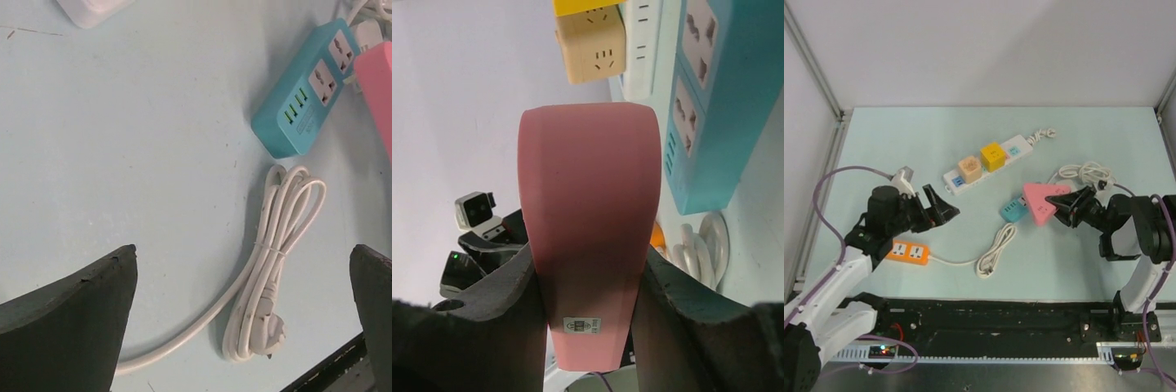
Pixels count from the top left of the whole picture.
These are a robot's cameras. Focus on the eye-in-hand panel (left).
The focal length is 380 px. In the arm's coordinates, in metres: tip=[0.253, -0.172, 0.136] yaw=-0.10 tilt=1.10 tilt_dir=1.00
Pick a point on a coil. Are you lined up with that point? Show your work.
Coil: pixel (277, 248)
Going straight down, the gripper lands at: (112, 244)
Gap right in the image ≈ 0.134 m
Gap up in the image ≈ -0.007 m
Image right, in the arm's axes = (cos(yaw), sin(yaw)) = (cos(-0.10), sin(-0.10)) = (0.995, -0.100)
Image up, in the arm's axes = (-sin(yaw), cos(yaw)) = (0.100, 0.995)
Move = gap right × image right + gap up × image up = 0.134 × (0.995, -0.100) + (-0.007) × (0.100, 0.995) = (0.133, -0.020) m
Goal = tip + move = (0.253, -0.172) + (0.133, -0.020) = (0.386, -0.192) m
Distance to move = √(0.133² + (-0.020)²) = 0.134 m
Lined up (within 0.02 m)? 0.134 ≥ 0.02, so no
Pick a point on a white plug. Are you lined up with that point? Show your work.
White plug: pixel (264, 335)
Going straight down, the gripper lands at: (112, 244)
Gap right in the image ≈ 0.107 m
Gap up in the image ≈ -0.073 m
Image right, in the arm's axes = (cos(yaw), sin(yaw)) = (cos(-0.10), sin(-0.10)) = (0.995, -0.100)
Image up, in the arm's axes = (-sin(yaw), cos(yaw)) = (0.100, 0.995)
Move = gap right × image right + gap up × image up = 0.107 × (0.995, -0.100) + (-0.073) × (0.100, 0.995) = (0.099, -0.083) m
Goal = tip + move = (0.253, -0.172) + (0.099, -0.083) = (0.352, -0.255) m
Distance to move = √(0.099² + (-0.083)²) = 0.129 m
Lined up (within 0.02 m)? 0.129 ≥ 0.02, so no
